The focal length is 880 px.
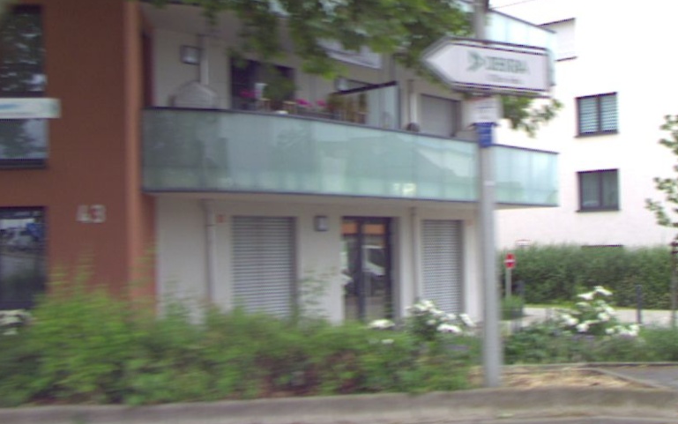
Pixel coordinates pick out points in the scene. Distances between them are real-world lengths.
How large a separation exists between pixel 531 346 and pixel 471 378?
3779 mm

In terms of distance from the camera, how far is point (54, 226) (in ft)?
41.7

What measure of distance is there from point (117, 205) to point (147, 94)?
2920 mm

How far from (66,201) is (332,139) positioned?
4757mm

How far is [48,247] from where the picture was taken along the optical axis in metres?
12.7

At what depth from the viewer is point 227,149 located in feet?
45.8

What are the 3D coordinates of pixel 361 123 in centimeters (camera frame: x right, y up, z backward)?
(40, 153, -1596)

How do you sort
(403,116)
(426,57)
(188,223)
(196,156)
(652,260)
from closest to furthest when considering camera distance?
(426,57), (196,156), (188,223), (403,116), (652,260)

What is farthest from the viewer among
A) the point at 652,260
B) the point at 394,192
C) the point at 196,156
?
the point at 652,260

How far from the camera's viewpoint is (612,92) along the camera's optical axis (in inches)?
1346

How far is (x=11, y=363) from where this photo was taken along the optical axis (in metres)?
7.08

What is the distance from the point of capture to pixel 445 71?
710cm

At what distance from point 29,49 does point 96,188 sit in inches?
92.7

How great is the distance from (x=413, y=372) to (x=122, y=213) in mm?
6749

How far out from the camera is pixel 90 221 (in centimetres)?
1273

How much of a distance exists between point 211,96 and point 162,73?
1729mm

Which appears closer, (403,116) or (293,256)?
(293,256)

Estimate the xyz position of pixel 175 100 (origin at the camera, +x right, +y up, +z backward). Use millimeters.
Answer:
(-2595, 1692, -13877)

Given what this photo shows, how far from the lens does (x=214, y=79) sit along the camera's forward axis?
1617cm

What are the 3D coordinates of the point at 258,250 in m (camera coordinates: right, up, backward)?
(-1.57, -0.72, -16.99)

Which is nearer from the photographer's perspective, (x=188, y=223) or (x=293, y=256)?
(x=188, y=223)

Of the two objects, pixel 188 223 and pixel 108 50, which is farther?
pixel 188 223

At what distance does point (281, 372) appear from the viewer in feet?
25.5
